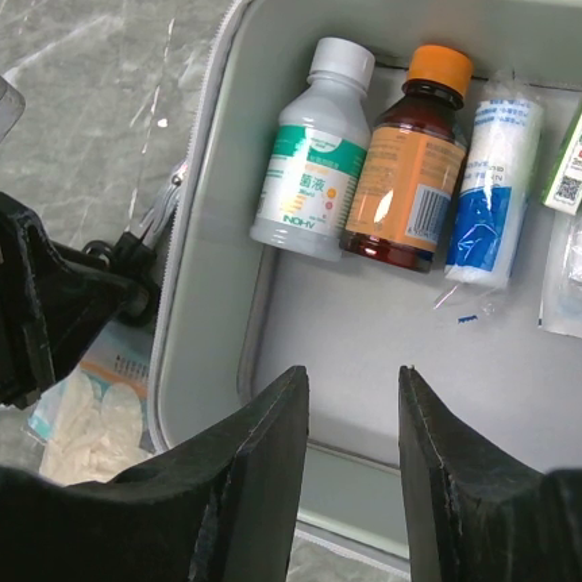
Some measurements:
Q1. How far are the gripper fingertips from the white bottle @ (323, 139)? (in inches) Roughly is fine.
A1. 5

